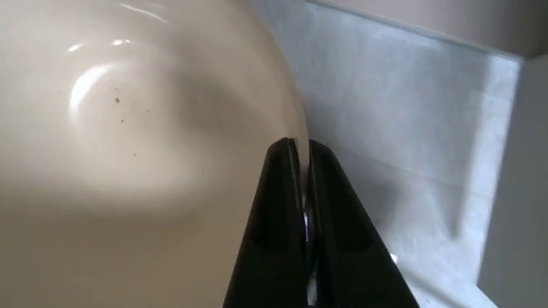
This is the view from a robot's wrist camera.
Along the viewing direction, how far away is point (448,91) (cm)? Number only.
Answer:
66.5
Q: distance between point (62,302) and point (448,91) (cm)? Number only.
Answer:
71.3
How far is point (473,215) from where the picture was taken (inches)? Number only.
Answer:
26.7
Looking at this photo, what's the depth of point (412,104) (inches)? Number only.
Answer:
26.7
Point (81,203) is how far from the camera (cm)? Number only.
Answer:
16.5
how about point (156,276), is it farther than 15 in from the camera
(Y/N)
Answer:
N
